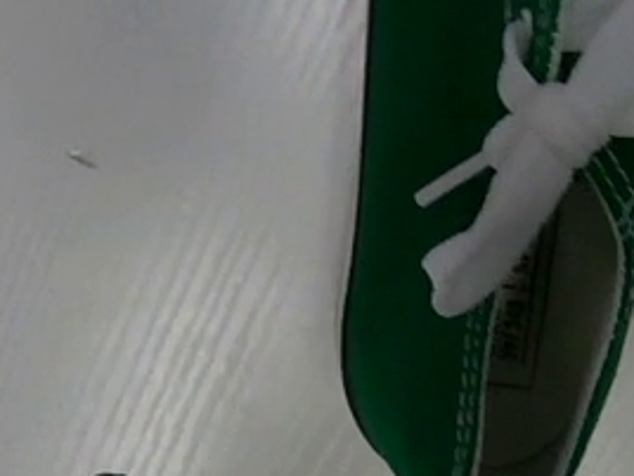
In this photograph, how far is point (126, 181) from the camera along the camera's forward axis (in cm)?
24.3

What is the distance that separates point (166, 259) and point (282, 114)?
1.85 inches

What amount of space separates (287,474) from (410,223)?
8.5 cm

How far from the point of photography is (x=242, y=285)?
244mm

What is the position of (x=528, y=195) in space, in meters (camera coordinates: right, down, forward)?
(0.035, -0.007, 0.154)

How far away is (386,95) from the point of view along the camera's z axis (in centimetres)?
21.4

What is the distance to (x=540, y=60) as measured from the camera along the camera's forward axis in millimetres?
150

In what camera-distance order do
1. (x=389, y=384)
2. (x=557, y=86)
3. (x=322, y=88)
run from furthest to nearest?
(x=322, y=88), (x=389, y=384), (x=557, y=86)

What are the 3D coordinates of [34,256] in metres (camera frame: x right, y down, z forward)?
(-0.071, 0.006, 0.249)

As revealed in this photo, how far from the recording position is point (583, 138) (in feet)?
0.480

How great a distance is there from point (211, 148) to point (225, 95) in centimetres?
1.3

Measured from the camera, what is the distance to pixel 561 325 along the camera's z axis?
21.5 centimetres

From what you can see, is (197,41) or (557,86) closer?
(557,86)

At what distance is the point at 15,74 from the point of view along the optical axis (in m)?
0.242

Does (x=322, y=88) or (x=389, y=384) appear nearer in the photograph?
(x=389, y=384)

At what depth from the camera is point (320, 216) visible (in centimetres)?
23.9

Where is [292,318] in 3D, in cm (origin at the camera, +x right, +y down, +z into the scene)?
(-0.6, 2.1, 24.4)

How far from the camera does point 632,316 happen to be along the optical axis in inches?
9.12

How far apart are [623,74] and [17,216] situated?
0.161 m

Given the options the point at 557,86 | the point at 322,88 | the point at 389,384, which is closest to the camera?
the point at 557,86

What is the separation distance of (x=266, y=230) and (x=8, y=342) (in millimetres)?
75
